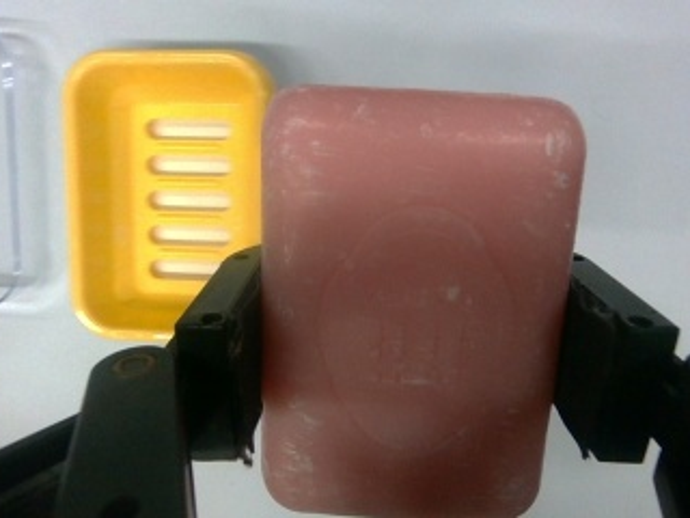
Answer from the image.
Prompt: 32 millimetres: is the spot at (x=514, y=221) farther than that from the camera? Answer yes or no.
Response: yes

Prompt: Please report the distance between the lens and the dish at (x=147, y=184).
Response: ~23.6 centimetres

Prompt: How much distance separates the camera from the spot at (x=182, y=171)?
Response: ~23.5 centimetres

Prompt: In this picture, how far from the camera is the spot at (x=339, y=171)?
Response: ~7.1 centimetres

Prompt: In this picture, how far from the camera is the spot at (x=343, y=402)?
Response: ~8.0 centimetres

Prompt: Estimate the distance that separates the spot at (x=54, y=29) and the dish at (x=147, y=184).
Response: ~9.3 centimetres

